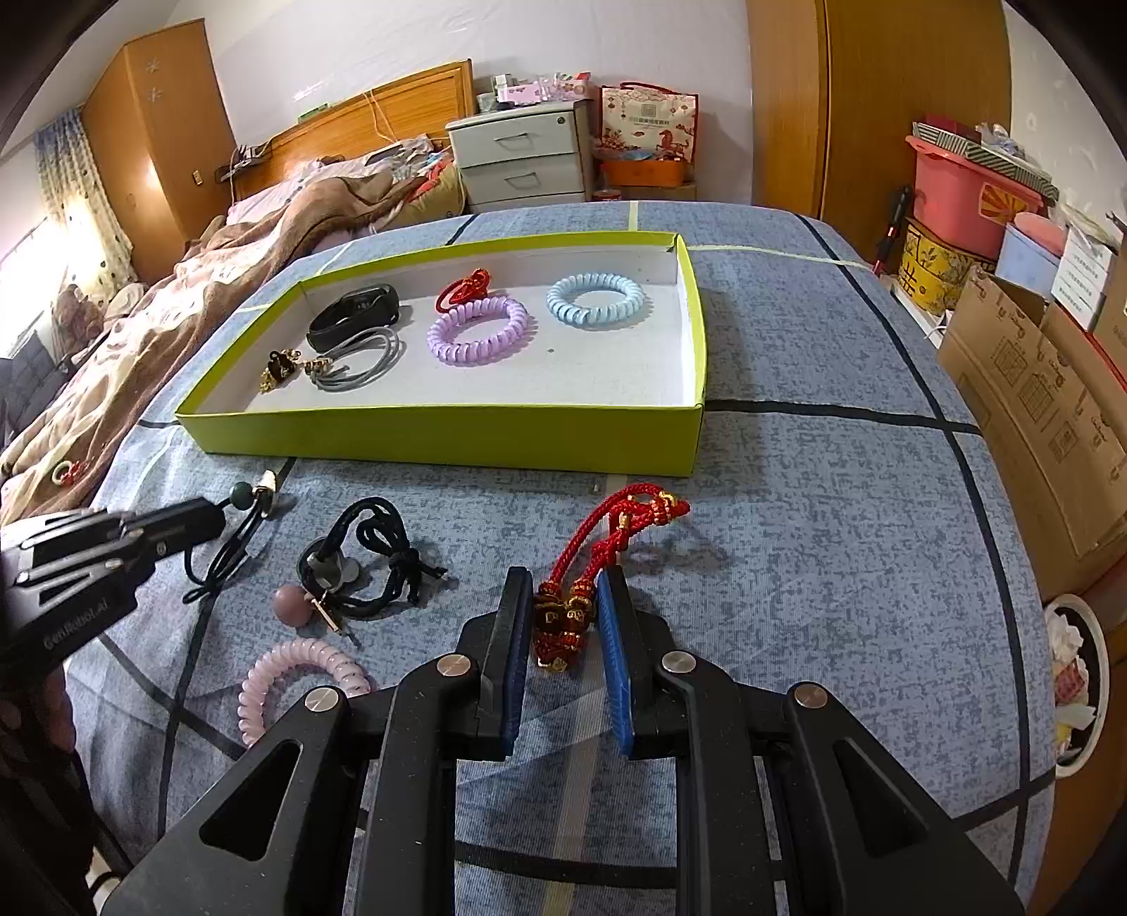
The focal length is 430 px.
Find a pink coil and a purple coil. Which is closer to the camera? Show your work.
Pink coil: at (307, 650), depth ≈ 11.6 cm
Purple coil: at (440, 338), depth ≈ 20.9 cm
Depths: 11.6 < 20.9
Answer: pink coil
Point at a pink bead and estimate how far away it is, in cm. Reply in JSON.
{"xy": [291, 602], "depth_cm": 12.5}
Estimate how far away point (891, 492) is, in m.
0.13
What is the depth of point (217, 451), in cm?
19.2
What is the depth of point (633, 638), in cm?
8.6
